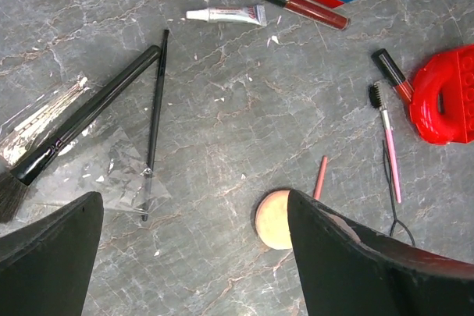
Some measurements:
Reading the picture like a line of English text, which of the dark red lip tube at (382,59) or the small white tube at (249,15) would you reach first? the small white tube
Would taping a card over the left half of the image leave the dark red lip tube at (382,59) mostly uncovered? yes
